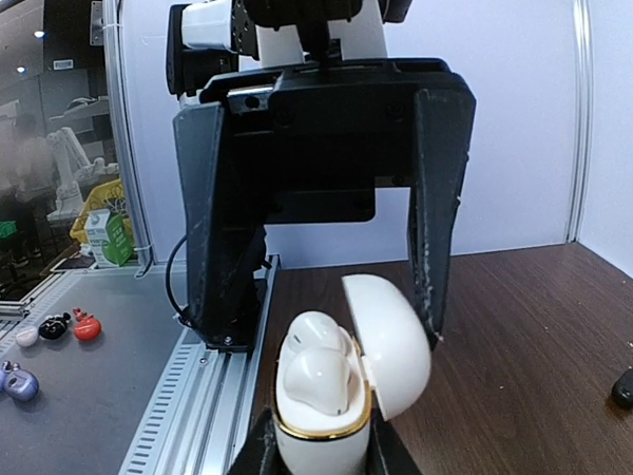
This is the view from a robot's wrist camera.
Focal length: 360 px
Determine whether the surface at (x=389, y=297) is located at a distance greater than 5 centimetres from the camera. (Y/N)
Y
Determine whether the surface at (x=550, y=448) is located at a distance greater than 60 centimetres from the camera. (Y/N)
N
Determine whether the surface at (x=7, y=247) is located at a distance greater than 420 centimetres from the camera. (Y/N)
N
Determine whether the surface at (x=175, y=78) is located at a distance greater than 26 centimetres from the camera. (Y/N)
Y
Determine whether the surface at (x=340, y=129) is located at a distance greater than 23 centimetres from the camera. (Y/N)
N
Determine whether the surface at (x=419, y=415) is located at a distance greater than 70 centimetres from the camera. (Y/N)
N
